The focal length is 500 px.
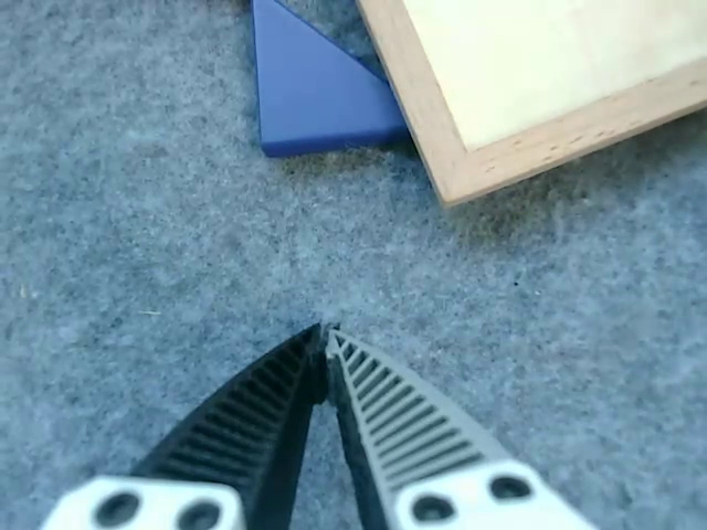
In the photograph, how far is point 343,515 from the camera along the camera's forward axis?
0.128 meters

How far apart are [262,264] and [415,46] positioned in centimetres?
7.0

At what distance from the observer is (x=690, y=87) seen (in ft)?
0.371

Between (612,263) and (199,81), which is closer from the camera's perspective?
(612,263)

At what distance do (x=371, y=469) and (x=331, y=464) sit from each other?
50 millimetres

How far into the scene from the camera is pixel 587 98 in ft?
0.393

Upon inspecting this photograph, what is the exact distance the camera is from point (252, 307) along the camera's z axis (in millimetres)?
139

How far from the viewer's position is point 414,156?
134 millimetres

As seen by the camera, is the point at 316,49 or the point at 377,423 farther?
the point at 316,49

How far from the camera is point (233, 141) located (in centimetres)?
14.3

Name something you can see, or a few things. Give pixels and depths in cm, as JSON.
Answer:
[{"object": "dark blue triangle", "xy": [315, 88], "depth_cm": 12.9}]

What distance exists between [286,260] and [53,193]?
7.7cm

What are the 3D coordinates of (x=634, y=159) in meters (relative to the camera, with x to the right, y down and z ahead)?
(0.069, -0.026, 0.124)

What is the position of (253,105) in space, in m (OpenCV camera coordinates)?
(-0.029, -0.045, 0.143)

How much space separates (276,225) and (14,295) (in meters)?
0.086

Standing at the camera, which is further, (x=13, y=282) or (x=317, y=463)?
(x=13, y=282)

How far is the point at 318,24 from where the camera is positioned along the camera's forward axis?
0.140 m

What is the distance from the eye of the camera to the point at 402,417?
3.64 inches
